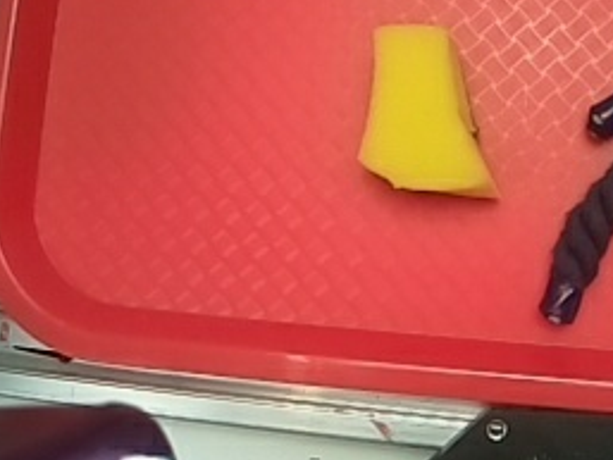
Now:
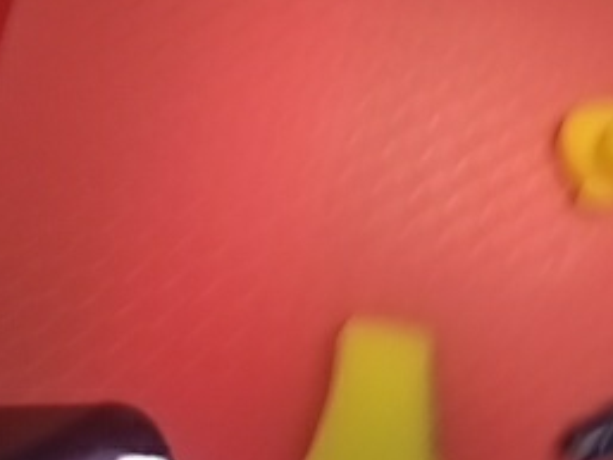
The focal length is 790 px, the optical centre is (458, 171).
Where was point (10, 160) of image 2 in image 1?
out of view
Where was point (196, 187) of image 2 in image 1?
out of view
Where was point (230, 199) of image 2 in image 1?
out of view
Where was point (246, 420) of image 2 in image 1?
[315, 145]
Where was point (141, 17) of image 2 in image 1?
out of view
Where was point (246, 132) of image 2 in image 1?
out of view
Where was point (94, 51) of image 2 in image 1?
out of view
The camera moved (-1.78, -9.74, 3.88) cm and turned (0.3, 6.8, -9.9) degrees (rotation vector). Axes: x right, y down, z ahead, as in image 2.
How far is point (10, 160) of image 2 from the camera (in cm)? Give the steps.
In image 1: out of view, so can't triangulate
Estimated depth: about 24.3 cm
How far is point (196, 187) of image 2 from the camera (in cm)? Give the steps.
In image 1: out of view, so can't triangulate
Estimated depth: about 24.9 cm
